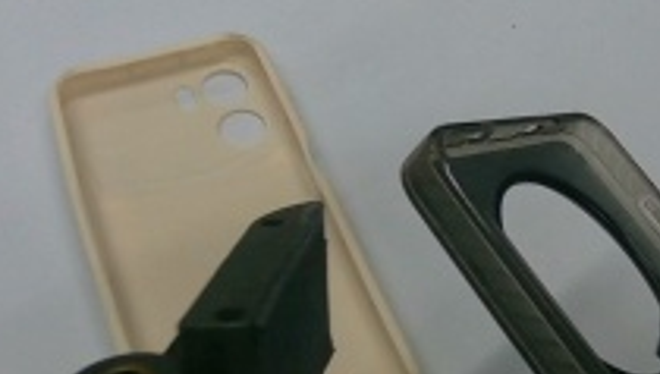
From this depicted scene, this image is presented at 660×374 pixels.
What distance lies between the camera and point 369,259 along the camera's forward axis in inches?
9.74

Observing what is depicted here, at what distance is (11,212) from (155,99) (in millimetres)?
66

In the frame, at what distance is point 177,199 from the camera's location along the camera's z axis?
257mm

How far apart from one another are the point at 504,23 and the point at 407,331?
16.0 cm

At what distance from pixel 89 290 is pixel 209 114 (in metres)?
0.080

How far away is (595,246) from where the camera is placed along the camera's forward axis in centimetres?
25.2

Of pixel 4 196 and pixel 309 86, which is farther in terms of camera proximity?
pixel 309 86

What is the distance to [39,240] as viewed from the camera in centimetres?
24.8

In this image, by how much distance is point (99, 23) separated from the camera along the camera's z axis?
303mm

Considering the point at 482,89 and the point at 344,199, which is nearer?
the point at 344,199

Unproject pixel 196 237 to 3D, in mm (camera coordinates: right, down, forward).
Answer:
(-45, 18, 249)

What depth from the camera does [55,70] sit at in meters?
0.288

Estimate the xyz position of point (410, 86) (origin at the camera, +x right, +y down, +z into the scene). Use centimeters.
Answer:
(3.5, -4.3, 29.2)

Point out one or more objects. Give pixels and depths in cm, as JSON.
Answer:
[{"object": "beige case", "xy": [168, 205], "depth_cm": 25.5}]

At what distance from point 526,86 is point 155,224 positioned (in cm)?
16.3

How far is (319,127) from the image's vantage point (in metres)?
0.278

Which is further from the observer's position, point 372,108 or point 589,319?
point 372,108

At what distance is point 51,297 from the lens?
0.237 metres
